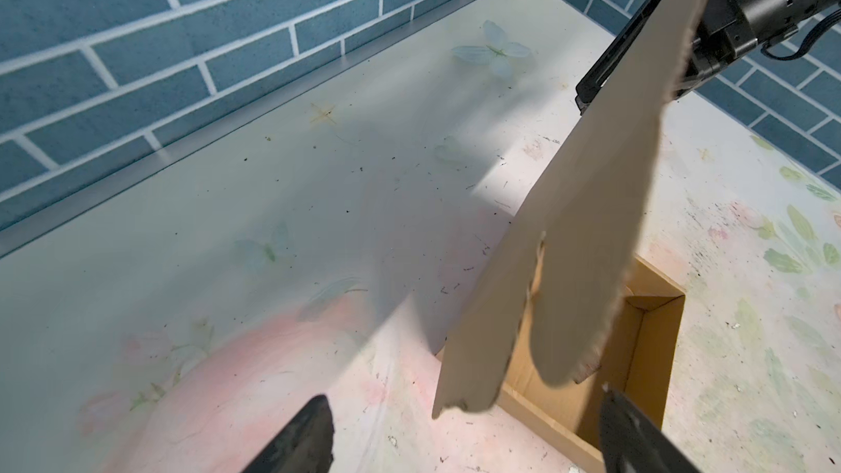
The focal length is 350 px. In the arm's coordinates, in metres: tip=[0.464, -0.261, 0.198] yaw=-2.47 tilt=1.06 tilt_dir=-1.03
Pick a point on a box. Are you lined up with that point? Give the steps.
Box: pixel (631, 359)
Going straight down, the gripper lands at: (407, 426)
Offset right in the picture ≈ 0.193 m
Offset up in the picture ≈ 0.046 m
Picture right, in the arm's axes = (cos(yaw), sin(yaw)) = (cos(-2.47), sin(-2.47)) = (-0.783, -0.622)
Picture up, in the arm's axes = (-sin(yaw), cos(yaw)) = (0.622, -0.783)
Move = offset right × picture right + offset up × picture up = 0.193 × (-0.783, -0.622) + 0.046 × (0.622, -0.783) = (-0.123, -0.156) m
Goal = tip + move = (0.464, -0.261) + (-0.123, -0.156) = (0.341, -0.417) m
Distance to move = √((-0.123)² + (-0.156)²) = 0.199 m
Lined up (within 0.02 m)? 0.199 ≥ 0.02, so no
